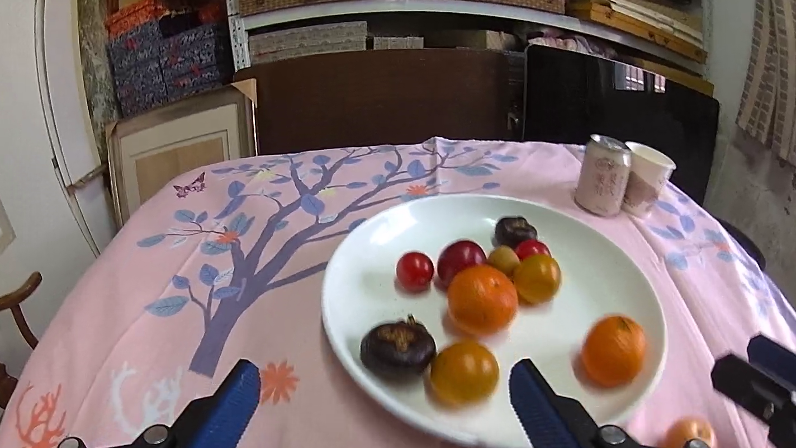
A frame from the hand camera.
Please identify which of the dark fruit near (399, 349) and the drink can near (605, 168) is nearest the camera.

The dark fruit is closer to the camera.

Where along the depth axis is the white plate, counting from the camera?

Roughly 25.0 cm.

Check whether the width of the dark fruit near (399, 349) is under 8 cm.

Yep.

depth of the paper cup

About 30.7 cm.

